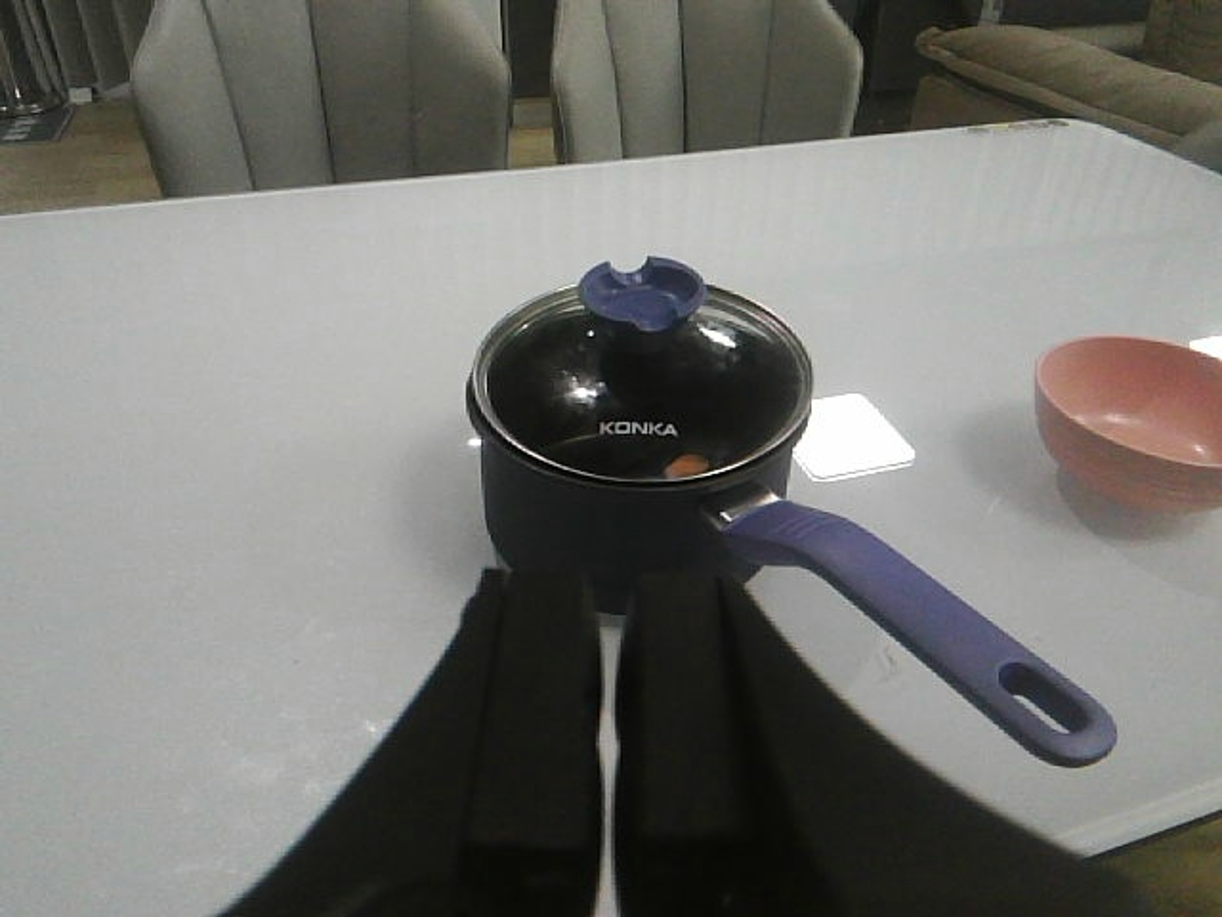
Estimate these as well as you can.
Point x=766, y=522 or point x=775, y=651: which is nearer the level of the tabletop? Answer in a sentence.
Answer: Point x=766, y=522 is lower.
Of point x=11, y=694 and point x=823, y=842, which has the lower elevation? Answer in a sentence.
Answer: It's point x=11, y=694.
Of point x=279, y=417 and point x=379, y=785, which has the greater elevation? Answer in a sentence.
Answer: It's point x=379, y=785.
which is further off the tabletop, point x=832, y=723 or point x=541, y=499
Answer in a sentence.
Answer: Point x=832, y=723 is higher.
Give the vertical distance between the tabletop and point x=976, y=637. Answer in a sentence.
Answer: Its height is 10.2 cm.
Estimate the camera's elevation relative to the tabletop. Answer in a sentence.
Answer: The camera is at 34.0 cm.
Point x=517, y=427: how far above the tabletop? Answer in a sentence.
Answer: It's 9.2 cm up.
